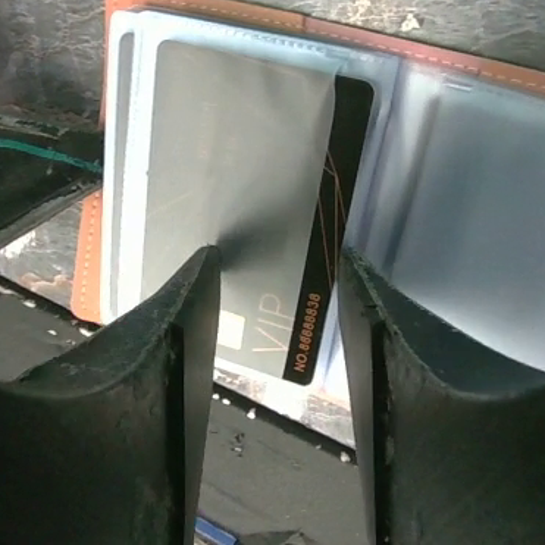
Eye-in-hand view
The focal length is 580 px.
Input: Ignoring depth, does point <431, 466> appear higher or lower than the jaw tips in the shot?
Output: Lower.
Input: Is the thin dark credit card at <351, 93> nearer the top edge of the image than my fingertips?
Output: Yes.
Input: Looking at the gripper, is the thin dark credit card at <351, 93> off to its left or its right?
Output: Right.
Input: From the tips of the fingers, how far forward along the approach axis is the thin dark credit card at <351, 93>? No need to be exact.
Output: Approximately 0.02 m.
